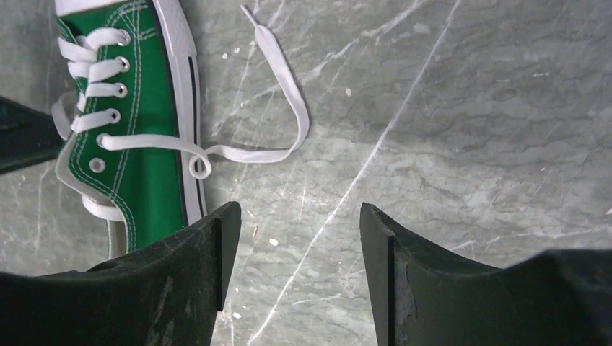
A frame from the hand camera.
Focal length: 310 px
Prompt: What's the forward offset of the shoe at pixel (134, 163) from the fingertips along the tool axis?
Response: 6.4 centimeters

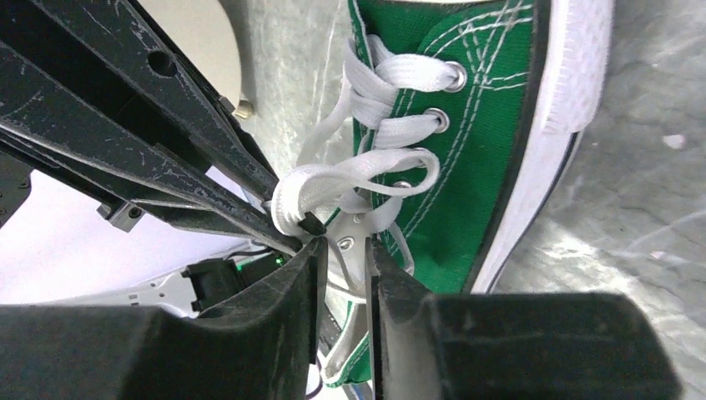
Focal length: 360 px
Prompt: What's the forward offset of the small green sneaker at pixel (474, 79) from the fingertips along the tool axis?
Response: 1.2 centimeters

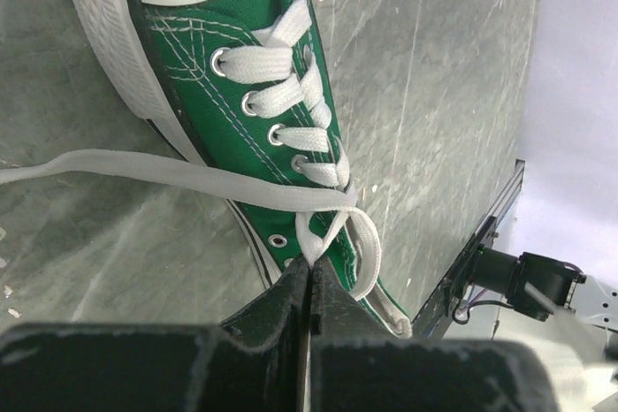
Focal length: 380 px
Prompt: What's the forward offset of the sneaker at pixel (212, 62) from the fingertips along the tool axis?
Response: 3.3 centimeters

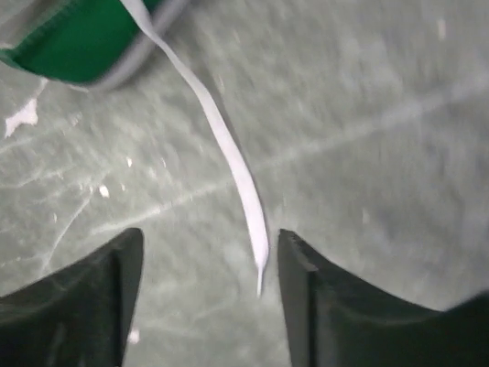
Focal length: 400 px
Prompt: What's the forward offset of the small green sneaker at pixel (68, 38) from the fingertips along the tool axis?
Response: 11.1 centimeters

